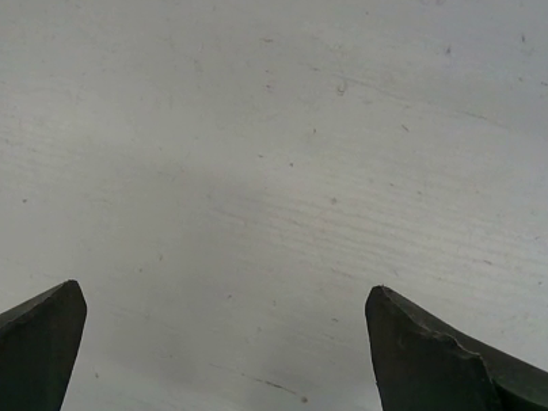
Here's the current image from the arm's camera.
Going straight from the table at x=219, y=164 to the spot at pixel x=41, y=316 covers 5.0 in.
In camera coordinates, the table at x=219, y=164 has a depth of 9.2 in.
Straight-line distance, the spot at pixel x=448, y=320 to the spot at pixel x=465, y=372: 5.3 in.
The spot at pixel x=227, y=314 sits 8.8 in from the camera.
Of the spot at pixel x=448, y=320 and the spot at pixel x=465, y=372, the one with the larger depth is the spot at pixel x=448, y=320.
